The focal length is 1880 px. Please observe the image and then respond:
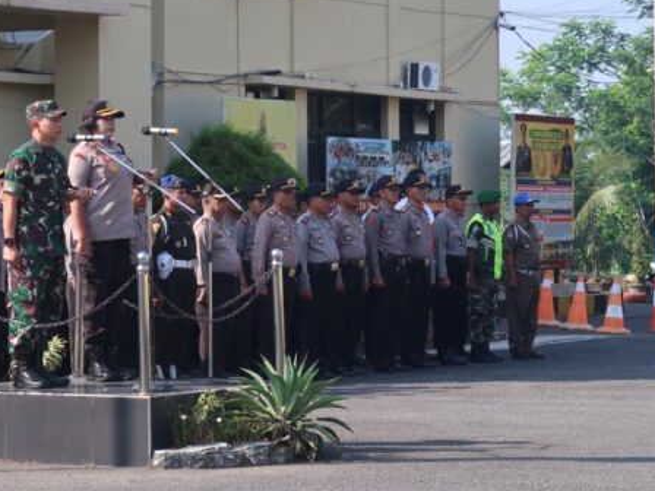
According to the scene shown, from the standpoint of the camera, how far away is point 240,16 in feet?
90.5

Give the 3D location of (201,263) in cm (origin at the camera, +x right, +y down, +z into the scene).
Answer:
(-120, 17, 1776)

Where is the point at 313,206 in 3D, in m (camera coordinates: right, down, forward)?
(-0.14, -0.40, 19.42)

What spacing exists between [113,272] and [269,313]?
5.82 meters

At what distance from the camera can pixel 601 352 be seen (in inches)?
883

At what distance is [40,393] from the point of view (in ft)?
39.2

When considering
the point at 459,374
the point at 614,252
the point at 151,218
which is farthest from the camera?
the point at 614,252

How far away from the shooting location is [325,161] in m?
28.9

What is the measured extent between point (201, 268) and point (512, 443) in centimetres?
557

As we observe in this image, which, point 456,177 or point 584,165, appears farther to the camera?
point 584,165

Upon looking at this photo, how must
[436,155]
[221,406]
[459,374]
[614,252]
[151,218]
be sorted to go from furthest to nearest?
[614,252], [436,155], [459,374], [151,218], [221,406]

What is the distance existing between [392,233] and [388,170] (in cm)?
918

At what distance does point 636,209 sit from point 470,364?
38.2m

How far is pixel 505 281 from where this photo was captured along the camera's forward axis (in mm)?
21743

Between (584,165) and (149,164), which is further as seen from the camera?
(584,165)

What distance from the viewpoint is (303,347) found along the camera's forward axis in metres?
19.2

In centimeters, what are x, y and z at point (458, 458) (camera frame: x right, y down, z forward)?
(83, 136, 1204)

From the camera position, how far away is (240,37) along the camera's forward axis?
27.5m

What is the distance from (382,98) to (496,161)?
3137mm

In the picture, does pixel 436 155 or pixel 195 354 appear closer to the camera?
pixel 195 354

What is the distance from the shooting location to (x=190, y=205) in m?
18.4

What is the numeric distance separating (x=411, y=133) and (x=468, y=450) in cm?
1887

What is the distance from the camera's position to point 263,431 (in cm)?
1197
